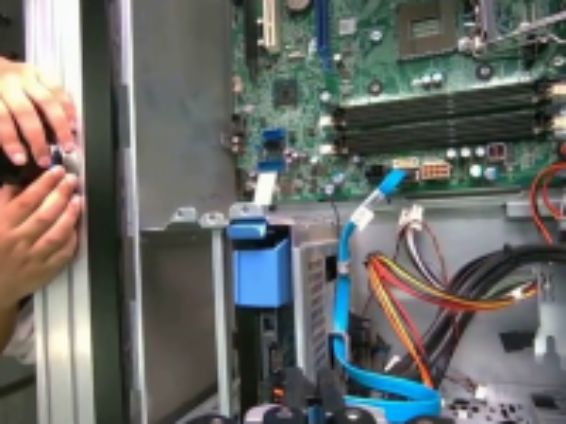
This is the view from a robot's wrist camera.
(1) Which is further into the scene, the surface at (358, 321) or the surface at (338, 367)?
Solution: the surface at (358, 321)
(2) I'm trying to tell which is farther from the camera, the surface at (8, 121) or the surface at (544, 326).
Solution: the surface at (8, 121)
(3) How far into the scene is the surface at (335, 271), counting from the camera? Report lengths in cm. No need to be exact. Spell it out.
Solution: twenty-six centimetres
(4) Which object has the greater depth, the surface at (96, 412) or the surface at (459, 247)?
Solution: the surface at (459, 247)
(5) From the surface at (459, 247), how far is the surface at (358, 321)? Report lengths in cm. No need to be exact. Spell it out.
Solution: nine centimetres
